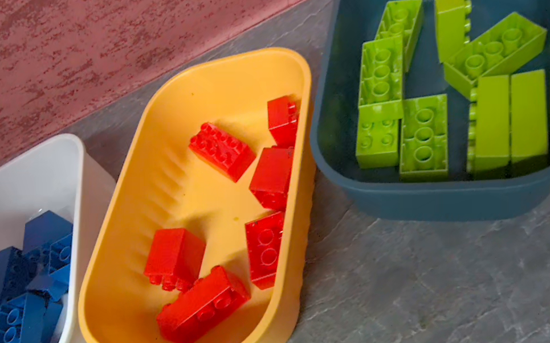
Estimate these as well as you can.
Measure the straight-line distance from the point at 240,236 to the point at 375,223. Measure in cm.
It's about 11.4 cm.

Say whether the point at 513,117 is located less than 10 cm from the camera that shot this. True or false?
False

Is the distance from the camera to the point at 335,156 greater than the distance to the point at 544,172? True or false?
True

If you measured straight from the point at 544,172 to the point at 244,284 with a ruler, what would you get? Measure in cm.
Estimated: 21.2 cm.

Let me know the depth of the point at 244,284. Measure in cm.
It's 30.1 cm away.

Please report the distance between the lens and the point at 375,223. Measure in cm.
Looks like 28.9 cm.

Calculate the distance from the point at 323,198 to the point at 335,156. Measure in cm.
Around 4.2 cm, point to point.

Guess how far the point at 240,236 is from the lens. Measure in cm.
Roughly 32.8 cm.

